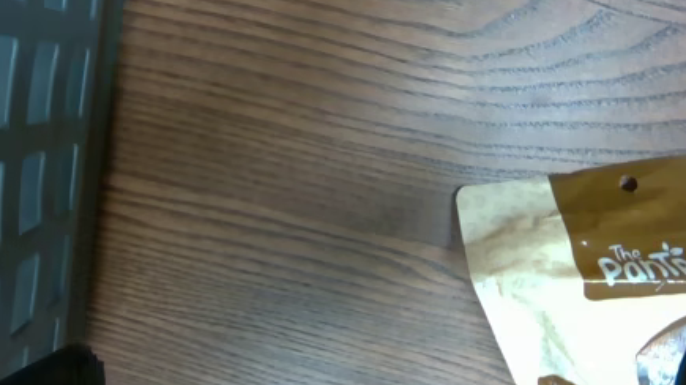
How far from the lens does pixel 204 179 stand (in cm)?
24.8

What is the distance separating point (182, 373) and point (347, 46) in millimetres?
183

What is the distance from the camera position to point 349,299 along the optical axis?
252 mm

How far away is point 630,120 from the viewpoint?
224 mm

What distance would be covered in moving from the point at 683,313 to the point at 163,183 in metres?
0.238

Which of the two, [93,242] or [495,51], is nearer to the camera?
[495,51]

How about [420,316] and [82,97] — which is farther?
[420,316]

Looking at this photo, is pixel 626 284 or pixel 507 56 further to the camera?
pixel 507 56

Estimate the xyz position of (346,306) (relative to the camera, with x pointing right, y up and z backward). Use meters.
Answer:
(0.002, -0.056, -0.253)

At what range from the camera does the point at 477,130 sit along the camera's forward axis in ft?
0.758

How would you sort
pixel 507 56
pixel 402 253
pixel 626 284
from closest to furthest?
1. pixel 626 284
2. pixel 507 56
3. pixel 402 253

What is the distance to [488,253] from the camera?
236 millimetres

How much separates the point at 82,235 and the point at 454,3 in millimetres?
194

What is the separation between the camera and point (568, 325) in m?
0.208

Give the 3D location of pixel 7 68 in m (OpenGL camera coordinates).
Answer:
(-0.095, 0.035, -0.151)

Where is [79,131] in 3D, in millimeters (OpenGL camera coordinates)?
(-102, 24, -205)

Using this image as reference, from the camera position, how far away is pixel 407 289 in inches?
9.77

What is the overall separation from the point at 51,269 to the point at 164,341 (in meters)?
0.080

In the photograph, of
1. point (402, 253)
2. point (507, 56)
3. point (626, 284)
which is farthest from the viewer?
point (402, 253)

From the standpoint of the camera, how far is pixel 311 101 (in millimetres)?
236

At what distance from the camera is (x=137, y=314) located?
0.264m

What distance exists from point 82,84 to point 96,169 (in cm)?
5.3

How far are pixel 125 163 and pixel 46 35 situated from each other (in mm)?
90
